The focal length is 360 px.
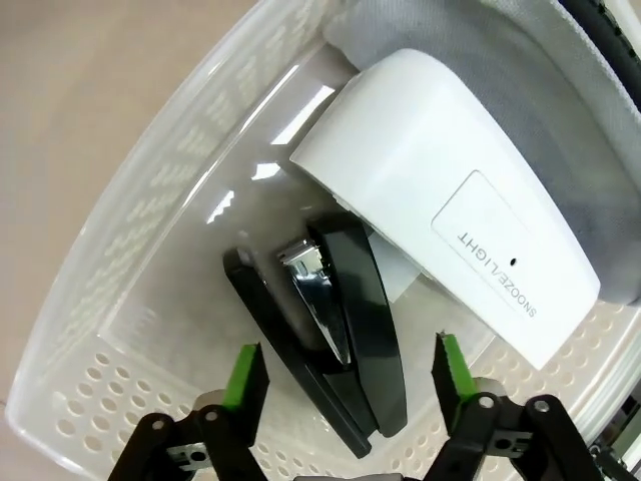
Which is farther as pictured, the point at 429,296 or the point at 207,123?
the point at 429,296

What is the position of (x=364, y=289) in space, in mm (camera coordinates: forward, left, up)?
(143, -17, -17)

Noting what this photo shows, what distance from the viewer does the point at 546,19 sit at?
0.07 metres

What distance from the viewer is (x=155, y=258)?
152 mm

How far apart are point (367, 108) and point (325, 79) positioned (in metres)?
0.07

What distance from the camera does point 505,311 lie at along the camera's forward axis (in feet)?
0.37

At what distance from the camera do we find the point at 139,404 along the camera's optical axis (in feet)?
0.45

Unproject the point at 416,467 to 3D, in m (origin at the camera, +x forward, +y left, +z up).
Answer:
(0.189, -0.058, -0.136)

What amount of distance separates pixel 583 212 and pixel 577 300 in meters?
0.04

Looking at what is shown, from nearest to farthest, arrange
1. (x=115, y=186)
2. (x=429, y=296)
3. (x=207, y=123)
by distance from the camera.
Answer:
(x=115, y=186) < (x=207, y=123) < (x=429, y=296)

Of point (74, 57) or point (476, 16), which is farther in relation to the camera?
point (74, 57)

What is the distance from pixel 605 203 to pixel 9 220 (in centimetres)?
26.6

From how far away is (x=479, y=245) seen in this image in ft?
0.33

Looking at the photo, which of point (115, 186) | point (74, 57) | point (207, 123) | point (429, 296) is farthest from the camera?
point (429, 296)

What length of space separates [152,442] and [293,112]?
135mm

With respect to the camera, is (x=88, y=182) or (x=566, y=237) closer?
(x=566, y=237)

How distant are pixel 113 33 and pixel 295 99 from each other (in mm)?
91

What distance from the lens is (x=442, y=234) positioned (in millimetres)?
100

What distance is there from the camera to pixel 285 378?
0.590 feet

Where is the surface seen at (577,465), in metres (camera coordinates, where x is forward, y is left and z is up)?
(0.064, -0.066, -0.057)

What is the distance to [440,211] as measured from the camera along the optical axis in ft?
0.32

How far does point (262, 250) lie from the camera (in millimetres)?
162

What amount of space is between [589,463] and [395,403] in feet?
0.36
